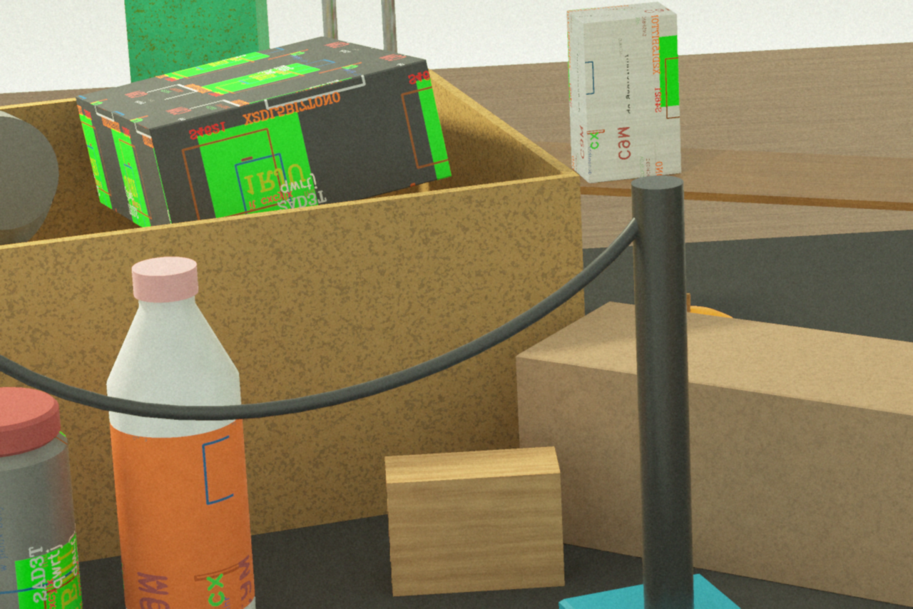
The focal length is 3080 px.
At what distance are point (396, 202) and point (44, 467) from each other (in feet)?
0.824

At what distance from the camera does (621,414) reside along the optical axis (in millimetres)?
1524

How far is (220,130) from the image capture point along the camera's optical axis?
5.211ft

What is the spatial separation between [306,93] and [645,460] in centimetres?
31.4

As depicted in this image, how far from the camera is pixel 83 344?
154.1 centimetres

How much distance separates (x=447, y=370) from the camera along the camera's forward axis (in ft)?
5.263

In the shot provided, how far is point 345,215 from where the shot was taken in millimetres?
1564

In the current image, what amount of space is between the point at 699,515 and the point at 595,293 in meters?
0.467

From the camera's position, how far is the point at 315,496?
63.06 inches

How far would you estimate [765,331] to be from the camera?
156.5 centimetres

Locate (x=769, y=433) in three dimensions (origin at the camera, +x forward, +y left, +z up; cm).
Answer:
(148.2, -15.0, -6.2)

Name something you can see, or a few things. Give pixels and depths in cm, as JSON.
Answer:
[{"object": "block", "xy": [475, 520], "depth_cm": 150.1}]

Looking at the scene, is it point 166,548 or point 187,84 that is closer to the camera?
point 166,548

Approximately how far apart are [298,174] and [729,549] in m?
0.301

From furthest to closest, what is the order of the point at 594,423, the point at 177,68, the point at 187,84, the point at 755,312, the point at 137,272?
the point at 177,68 > the point at 755,312 > the point at 187,84 > the point at 594,423 > the point at 137,272

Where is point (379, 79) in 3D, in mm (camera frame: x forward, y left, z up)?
(1609, 40, 118)

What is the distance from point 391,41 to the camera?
3.089m

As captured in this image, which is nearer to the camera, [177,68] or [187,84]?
[187,84]
